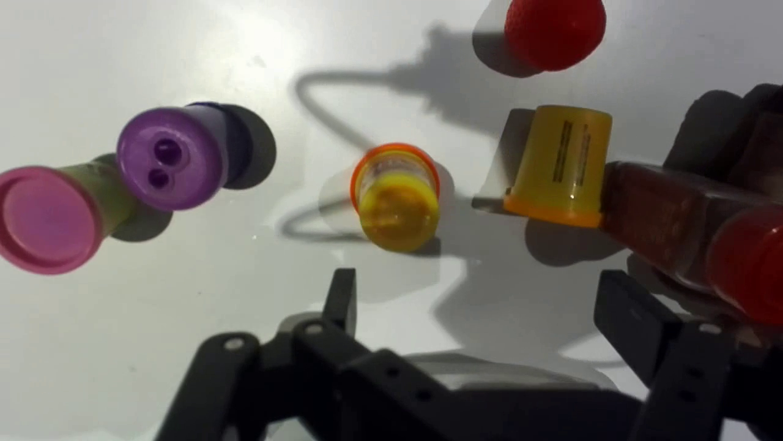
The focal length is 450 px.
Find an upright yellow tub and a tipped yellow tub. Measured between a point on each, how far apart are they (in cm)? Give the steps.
Upright yellow tub: at (397, 207), depth ≈ 20.2 cm
Tipped yellow tub: at (559, 162), depth ≈ 21.9 cm
Difference across the image ≈ 8.2 cm
Depth difference = 21.9 - 20.2 = 1.7 cm
Distance = sqrt(difference across the image^2 + depth difference^2) = sqrt(8.2^2 + 1.7^2) = 8.4 cm
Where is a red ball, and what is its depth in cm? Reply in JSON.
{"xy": [553, 31], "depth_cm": 20.3}
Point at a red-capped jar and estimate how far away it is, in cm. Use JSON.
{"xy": [667, 221], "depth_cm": 20.9}
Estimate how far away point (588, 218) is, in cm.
22.1
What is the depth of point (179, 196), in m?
0.200
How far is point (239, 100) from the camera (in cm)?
24.3
